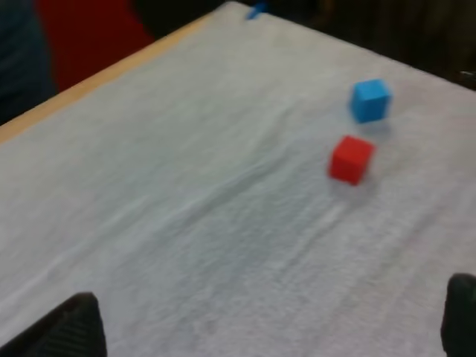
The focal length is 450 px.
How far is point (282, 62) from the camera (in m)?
0.718
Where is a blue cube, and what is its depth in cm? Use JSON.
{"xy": [372, 96], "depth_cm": 58.8}
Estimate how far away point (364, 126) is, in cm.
60.4
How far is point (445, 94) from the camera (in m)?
0.636
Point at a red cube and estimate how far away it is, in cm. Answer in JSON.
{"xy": [352, 152], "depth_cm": 52.3}
